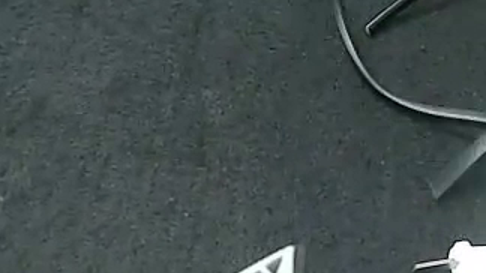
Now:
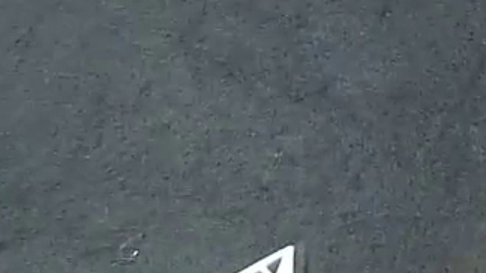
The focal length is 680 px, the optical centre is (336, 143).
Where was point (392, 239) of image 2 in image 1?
[153, 233]
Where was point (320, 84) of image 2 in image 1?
[31, 106]
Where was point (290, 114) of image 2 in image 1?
[7, 149]
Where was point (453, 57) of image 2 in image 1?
[167, 28]
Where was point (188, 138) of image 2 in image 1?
out of view
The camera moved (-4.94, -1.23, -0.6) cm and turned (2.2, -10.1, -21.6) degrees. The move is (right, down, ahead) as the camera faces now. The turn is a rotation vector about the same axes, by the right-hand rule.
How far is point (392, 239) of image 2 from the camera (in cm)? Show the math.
Match in image 1: (153, 233)
Lens distortion: small
Corrected for the turn = (153, 233) rotated by (-2.2, 10.1, 21.6) degrees = (250, 206)
Shift in x = 250 - 392 = -142 px
Pixels from centre = 250 - 336 = -86 px
Depth = (focal length × move right - pixels from centre × move ahead) / shift = (680 × (-4.94) - (-86) × (-0.6)) / (-142) = (-3359.2 - 51.6) / (-142) = -3410.8 / (-142) = 24.0 cm
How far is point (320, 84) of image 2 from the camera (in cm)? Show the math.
Match in image 1: (31, 106)
Lens distortion: small
Corrected for the turn = (31, 106) rotated by (-2.2, 10.1, 21.6) degrees = (192, 51)
Shift in x = 192 - 320 = -128 px
Pixels from centre = 192 - 336 = -144 px
Depth = (focal length × move right - pixels from centre × move ahead) / shift = (680 × (-4.94) - (-144) × (-0.6)) / (-128) = (-3359.2 - 86.4) / (-128) = -3445.6 / (-128) = 26.9 cm
